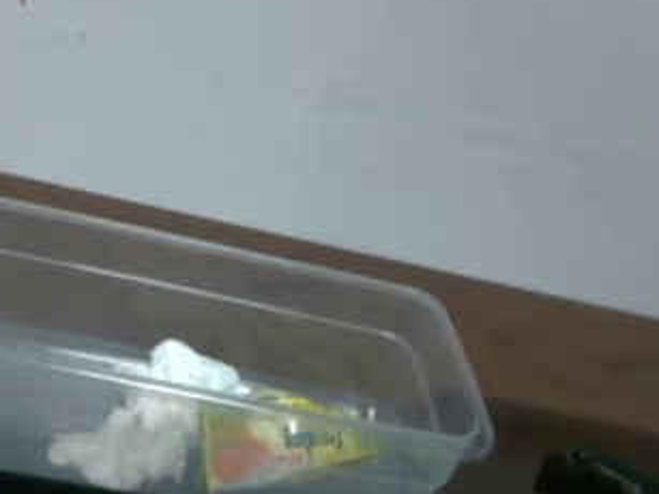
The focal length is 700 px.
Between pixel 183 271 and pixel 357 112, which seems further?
pixel 357 112

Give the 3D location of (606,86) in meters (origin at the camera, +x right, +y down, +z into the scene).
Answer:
(0.234, -0.138, 0.635)

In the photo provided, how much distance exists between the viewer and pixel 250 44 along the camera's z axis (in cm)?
59.2

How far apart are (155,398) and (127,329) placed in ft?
0.474

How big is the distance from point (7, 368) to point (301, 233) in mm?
416

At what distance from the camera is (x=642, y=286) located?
2.400ft

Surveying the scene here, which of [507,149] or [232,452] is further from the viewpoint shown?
[507,149]

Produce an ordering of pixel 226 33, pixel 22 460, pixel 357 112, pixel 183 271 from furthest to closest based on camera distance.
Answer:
pixel 357 112 → pixel 226 33 → pixel 183 271 → pixel 22 460

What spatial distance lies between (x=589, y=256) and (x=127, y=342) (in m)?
0.469

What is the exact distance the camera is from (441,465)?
32.9 cm

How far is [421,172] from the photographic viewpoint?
65.7 cm

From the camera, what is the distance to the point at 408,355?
433 mm

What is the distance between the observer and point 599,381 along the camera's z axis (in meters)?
0.609

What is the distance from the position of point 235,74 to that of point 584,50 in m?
0.296

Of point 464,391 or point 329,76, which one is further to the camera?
point 329,76

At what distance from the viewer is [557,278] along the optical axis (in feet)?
2.364

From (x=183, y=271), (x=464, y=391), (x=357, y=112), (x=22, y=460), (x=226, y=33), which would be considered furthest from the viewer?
(x=357, y=112)

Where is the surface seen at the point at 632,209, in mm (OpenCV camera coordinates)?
(277, -35, 691)

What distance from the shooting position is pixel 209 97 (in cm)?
60.9

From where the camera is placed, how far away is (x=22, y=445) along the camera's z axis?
0.998 ft

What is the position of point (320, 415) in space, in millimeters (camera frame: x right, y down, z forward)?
(-5, 73, 306)

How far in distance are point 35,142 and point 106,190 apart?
7.8cm

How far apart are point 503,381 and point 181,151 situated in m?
0.337
